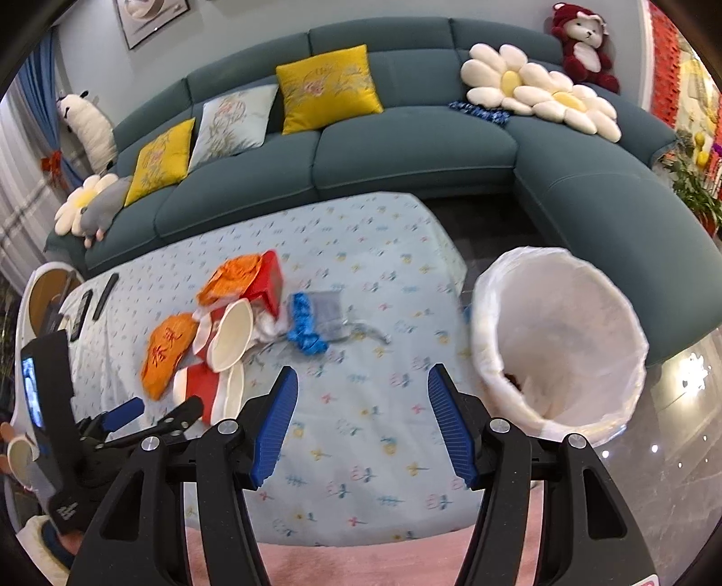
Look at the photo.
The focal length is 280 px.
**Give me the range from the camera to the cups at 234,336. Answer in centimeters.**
About 29.3 cm.

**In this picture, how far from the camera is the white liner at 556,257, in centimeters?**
About 31.9 cm.

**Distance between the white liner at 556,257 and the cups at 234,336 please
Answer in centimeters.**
About 42.7 cm.

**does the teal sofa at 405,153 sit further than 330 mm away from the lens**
Yes.

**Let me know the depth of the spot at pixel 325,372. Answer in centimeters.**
About 31.3 cm.

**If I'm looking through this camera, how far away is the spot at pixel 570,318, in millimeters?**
About 365 mm.

